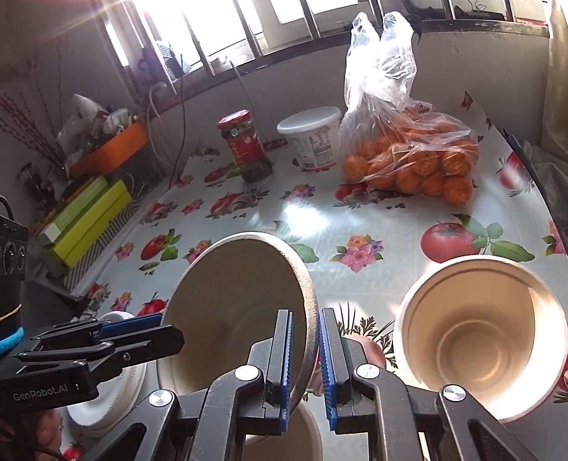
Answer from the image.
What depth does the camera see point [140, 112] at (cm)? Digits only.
71.1

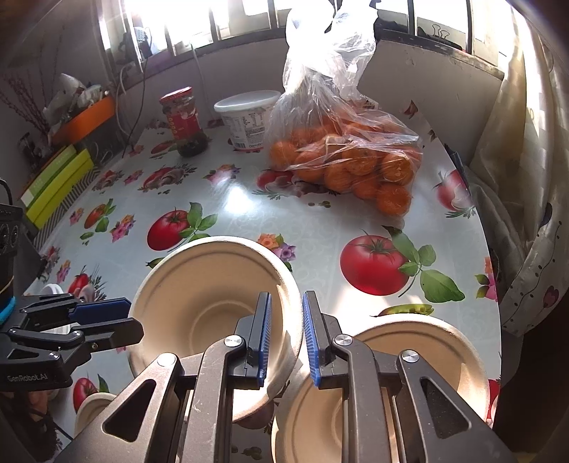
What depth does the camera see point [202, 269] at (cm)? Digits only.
16.8

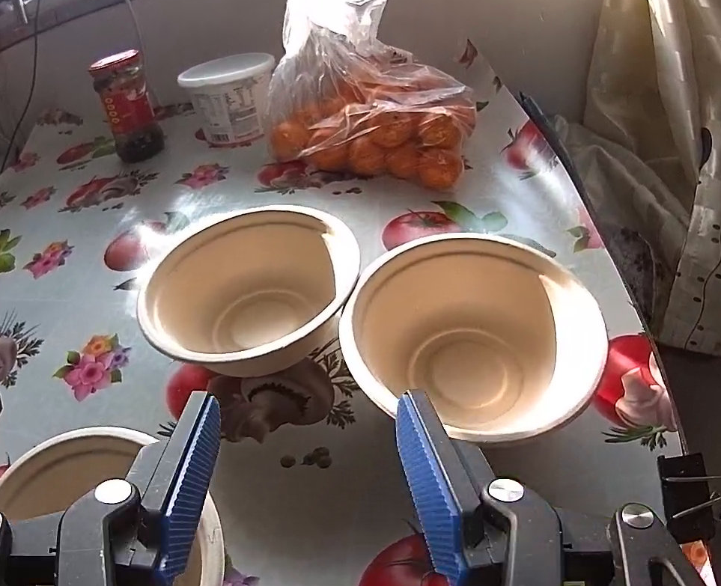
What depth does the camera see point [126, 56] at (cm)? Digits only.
43.4

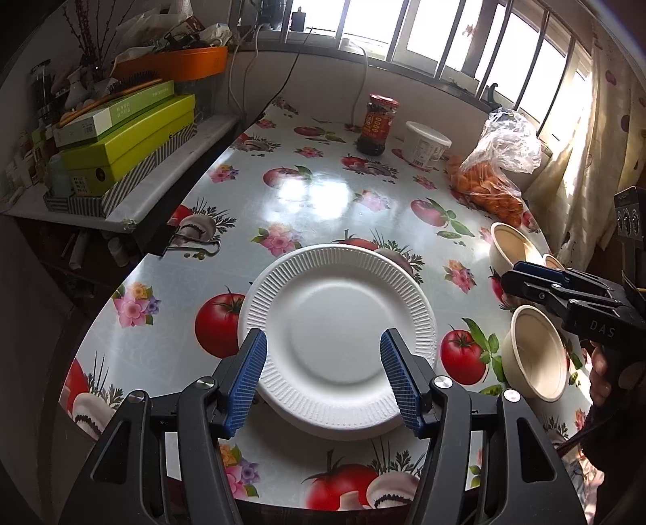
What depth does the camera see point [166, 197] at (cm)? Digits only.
35.1

